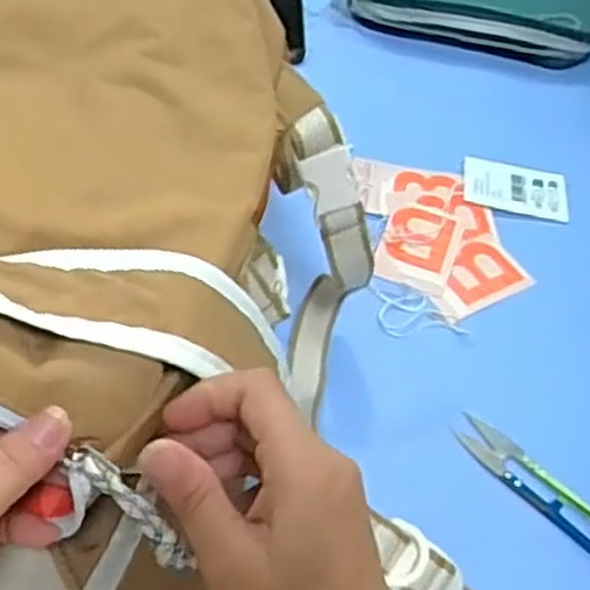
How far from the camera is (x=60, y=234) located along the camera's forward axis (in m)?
0.357

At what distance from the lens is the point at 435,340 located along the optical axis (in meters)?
0.573

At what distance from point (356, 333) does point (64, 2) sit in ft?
0.888

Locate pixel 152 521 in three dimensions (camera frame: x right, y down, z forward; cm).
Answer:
(-5.0, 8.0, 28.8)

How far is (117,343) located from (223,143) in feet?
0.506

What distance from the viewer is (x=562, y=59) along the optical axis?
2.623ft

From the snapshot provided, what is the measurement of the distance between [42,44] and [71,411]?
0.741ft

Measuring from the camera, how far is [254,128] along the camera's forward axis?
42.8 centimetres

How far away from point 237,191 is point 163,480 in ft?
0.529

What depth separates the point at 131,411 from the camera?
30.5cm

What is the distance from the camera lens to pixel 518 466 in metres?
0.512

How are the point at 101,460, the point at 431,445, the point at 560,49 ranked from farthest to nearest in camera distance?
the point at 560,49 → the point at 431,445 → the point at 101,460

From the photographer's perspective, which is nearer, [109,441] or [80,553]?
[109,441]

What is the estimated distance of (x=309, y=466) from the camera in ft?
0.944

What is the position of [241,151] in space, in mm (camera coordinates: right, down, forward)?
(-27, -70, 417)

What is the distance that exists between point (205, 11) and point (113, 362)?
0.773 ft

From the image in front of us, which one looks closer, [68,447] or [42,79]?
[68,447]

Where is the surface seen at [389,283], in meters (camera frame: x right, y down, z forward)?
(0.066, -0.007, 0.598)

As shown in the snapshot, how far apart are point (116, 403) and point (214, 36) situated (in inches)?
9.15

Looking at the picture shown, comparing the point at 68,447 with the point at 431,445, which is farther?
the point at 431,445

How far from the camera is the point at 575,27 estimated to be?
2.577 feet

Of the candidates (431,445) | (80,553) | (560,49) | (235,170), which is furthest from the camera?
(560,49)

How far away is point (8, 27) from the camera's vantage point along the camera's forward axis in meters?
0.431
